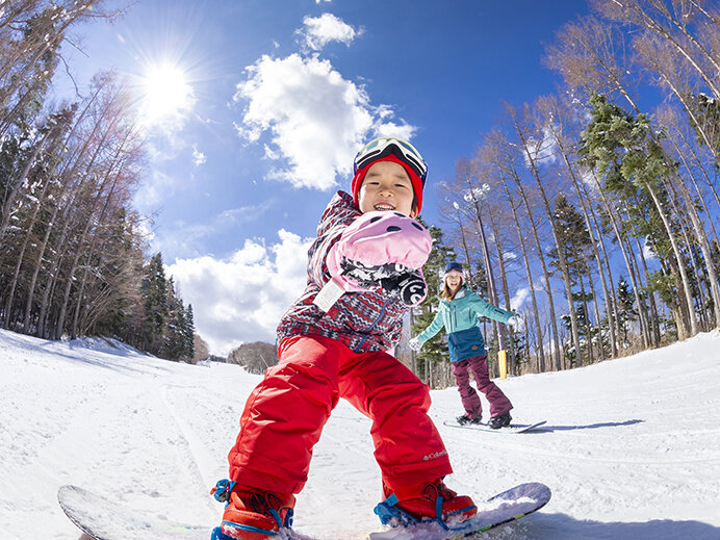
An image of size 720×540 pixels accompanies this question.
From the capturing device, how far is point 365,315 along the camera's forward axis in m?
1.44

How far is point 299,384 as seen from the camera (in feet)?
3.74

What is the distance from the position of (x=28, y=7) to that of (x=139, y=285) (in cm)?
1940

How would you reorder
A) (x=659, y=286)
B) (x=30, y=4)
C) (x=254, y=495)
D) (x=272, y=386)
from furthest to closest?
(x=659, y=286), (x=30, y=4), (x=272, y=386), (x=254, y=495)

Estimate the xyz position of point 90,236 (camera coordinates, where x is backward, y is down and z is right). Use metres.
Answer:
(-19.16, -1.79, -14.50)

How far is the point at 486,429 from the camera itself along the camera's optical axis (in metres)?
3.53

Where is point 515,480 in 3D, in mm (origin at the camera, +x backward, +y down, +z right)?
(-1683, 991, 734)

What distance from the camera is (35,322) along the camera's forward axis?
86.9 ft

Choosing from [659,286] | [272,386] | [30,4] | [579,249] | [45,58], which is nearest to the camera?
[272,386]

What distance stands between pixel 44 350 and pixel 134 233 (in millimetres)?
11252

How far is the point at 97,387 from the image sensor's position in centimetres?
380

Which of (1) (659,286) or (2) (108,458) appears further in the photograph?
(1) (659,286)

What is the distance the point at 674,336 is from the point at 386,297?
25487mm

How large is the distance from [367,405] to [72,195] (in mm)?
23216

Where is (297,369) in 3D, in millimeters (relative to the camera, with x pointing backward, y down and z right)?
(-1178, 330, -208)

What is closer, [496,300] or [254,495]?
[254,495]

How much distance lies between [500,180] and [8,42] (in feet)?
56.8

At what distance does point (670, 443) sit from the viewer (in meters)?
2.04

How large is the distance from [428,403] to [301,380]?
0.52 m

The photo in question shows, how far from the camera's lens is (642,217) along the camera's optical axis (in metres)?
17.7

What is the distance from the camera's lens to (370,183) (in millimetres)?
1602

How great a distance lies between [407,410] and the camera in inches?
49.6

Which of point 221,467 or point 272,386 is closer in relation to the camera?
point 272,386
